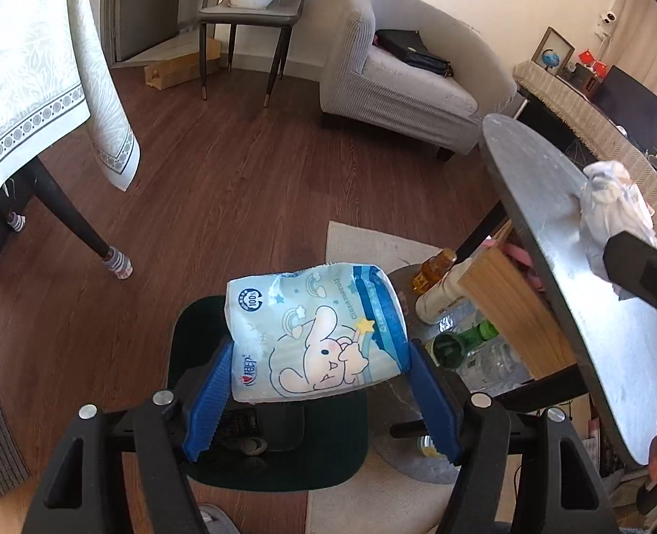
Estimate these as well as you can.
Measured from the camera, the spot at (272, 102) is 1132 mm away.
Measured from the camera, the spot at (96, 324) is 480 mm away.
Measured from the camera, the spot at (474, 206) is 1086 mm away.
